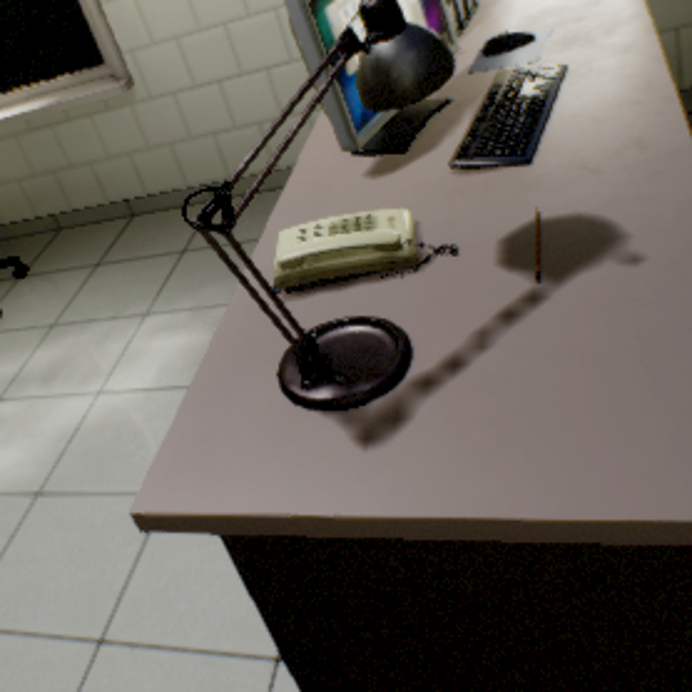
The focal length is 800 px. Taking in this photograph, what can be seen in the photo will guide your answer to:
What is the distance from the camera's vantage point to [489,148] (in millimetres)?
1663

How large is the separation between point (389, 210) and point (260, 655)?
1.11 m

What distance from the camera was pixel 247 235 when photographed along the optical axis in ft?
12.0

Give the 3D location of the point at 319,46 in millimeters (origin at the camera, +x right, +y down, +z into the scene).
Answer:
(-59, -602, 1568)

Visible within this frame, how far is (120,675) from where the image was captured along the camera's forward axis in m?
1.97

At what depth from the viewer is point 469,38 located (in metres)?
2.29

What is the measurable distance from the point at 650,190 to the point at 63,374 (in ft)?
7.89

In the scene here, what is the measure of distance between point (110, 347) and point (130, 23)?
1559 mm

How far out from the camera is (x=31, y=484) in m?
2.63

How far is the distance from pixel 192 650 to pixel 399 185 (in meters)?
1.23

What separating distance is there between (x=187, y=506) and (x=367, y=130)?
37.8 inches

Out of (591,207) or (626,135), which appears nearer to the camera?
(591,207)

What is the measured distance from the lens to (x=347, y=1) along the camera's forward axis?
64.6 inches

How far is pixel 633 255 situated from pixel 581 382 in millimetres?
294

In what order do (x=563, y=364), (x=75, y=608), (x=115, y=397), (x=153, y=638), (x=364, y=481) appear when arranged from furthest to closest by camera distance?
(x=115, y=397) → (x=75, y=608) → (x=153, y=638) → (x=563, y=364) → (x=364, y=481)

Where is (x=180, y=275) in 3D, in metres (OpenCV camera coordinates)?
(-0.77, -0.33, 3.54)

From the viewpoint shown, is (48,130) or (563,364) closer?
(563,364)

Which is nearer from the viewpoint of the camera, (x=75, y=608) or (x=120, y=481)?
(x=75, y=608)

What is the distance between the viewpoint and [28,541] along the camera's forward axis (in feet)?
7.93

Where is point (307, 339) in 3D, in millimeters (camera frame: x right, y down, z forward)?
(-64, -12, 1179)

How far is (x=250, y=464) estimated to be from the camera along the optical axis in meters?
1.14

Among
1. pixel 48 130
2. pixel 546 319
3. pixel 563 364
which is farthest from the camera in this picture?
pixel 48 130

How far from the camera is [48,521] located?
2.46 meters
